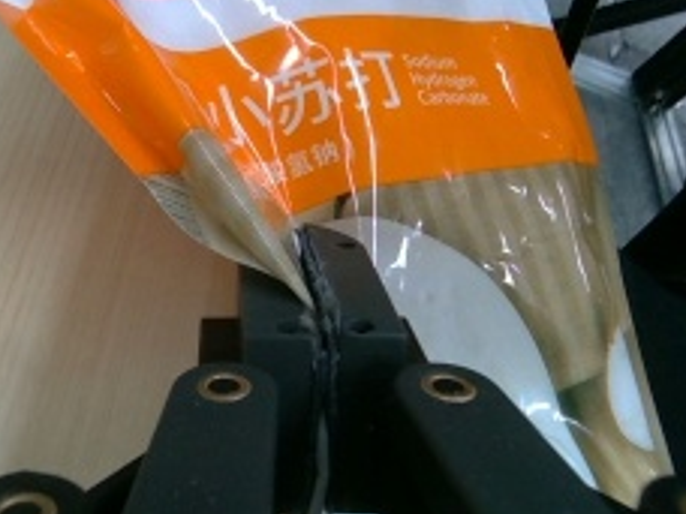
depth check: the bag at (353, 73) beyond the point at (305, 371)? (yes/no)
Yes.
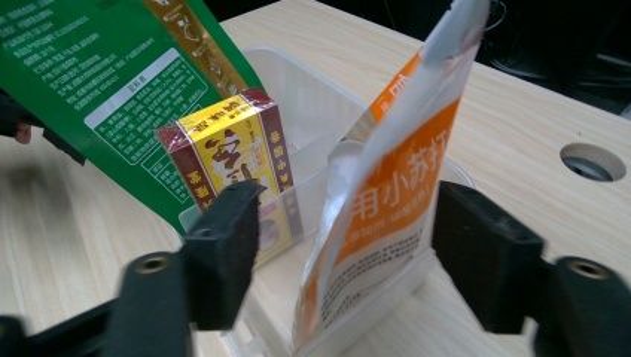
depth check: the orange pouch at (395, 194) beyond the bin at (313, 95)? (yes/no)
No.
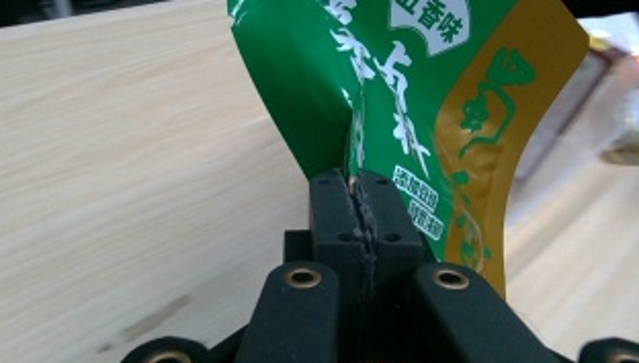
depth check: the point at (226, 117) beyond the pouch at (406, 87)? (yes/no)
Yes.
